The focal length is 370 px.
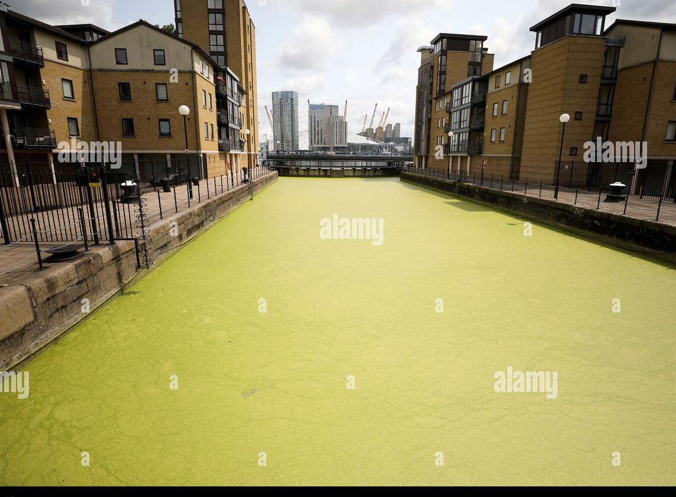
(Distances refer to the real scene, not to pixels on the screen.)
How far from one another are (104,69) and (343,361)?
1231 inches

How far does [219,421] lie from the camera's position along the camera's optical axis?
12.5ft

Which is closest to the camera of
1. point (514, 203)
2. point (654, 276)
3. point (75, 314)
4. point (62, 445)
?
point (62, 445)

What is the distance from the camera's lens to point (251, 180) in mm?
24501

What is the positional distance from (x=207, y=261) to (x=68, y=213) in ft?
13.8

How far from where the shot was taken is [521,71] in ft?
90.4

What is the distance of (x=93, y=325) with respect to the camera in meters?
5.91

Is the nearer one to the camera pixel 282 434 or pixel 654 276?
pixel 282 434

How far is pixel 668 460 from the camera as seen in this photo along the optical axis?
10.5 feet

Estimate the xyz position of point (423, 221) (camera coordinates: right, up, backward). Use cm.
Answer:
(371, 113, -1579)

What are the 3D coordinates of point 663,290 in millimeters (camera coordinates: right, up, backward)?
(6699, -878, -7345)

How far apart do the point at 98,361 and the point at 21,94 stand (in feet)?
87.8

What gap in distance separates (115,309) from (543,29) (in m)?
30.0

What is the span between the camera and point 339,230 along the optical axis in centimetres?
1345

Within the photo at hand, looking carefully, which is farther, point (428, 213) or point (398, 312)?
point (428, 213)

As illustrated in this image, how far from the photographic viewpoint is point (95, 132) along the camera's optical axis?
27869 millimetres

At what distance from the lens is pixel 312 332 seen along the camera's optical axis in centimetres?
581

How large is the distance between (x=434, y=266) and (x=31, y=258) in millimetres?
8070

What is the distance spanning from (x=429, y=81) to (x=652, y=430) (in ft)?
172

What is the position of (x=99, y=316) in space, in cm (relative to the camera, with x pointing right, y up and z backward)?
(-391, -113, -621)

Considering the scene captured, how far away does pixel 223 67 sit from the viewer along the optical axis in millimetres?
33071

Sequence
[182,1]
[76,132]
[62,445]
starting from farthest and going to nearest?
[182,1] → [76,132] → [62,445]

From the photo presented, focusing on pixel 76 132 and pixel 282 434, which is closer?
pixel 282 434
